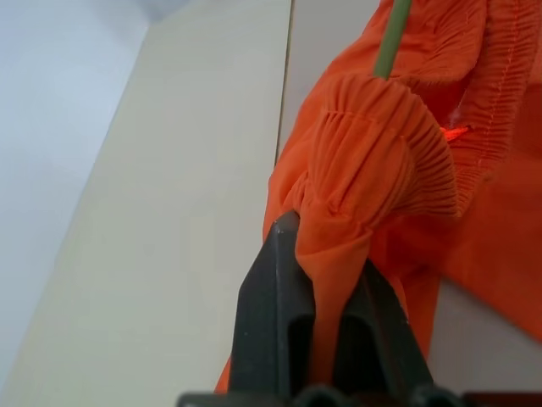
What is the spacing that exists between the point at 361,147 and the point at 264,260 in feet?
0.09

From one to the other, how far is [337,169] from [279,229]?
0.061ft

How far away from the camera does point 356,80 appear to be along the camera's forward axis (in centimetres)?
6.3

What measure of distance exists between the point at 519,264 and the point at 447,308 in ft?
0.15

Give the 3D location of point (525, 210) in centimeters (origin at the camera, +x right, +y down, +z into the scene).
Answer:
(14.7, 0.4, 18.8)

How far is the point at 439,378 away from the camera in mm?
198

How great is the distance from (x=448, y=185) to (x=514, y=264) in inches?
6.30

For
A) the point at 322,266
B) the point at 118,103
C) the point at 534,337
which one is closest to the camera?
the point at 322,266

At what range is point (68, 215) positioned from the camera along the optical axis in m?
0.52

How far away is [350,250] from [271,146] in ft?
1.06

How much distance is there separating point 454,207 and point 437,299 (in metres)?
0.16

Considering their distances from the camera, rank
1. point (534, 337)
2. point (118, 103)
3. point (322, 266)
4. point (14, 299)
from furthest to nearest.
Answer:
point (118, 103)
point (14, 299)
point (534, 337)
point (322, 266)

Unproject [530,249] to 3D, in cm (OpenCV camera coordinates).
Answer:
(14.7, 2.5, 18.5)

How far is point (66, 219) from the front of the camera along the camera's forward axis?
521 millimetres

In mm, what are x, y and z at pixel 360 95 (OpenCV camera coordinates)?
(17, -21, 63)

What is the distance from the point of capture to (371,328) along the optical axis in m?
0.06

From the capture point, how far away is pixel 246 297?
61 mm

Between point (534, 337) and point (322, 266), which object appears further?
point (534, 337)

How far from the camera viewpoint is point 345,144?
6.2 centimetres

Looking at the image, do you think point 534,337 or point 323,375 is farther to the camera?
point 534,337

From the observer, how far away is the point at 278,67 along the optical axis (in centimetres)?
43.6

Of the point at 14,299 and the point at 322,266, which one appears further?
the point at 14,299

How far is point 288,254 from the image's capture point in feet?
0.21
